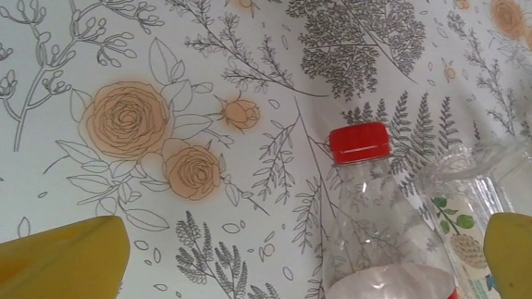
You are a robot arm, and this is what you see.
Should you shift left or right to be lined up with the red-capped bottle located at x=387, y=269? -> Right.
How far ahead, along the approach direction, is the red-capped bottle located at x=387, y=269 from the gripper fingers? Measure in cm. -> 4.3 centimetres.
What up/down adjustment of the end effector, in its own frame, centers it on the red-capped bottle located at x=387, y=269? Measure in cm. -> Down 6.8 centimetres.
